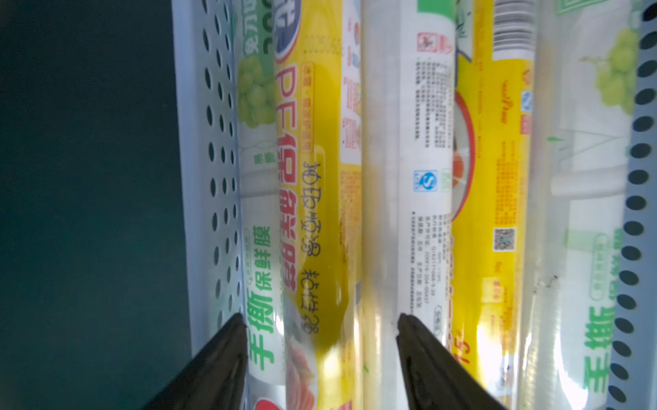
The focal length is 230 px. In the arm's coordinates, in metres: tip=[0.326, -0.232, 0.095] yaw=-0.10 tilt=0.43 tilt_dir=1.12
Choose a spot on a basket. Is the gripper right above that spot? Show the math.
Basket: pixel (213, 141)
Going straight down, the gripper lands at: (325, 325)
Offset right in the image ~ -0.048 m
Offset up in the image ~ 0.075 m
Image right, in the arm's axes = (cos(yaw), sin(yaw)) = (cos(-0.10), sin(-0.10)) = (0.995, -0.100)
Image up, in the arm's axes = (-sin(yaw), cos(yaw)) = (0.100, 0.995)
Move = offset right * image right + offset up * image up = -0.048 * (0.995, -0.100) + 0.075 * (0.100, 0.995) = (-0.040, 0.079) m
Goal = tip + move = (0.326, -0.232) + (-0.040, 0.079) = (0.286, -0.153) m
Distance to move = sqrt((-0.040)**2 + 0.079**2) = 0.089 m
Lined up (within 0.02 m)? 0.089 >= 0.02, so no
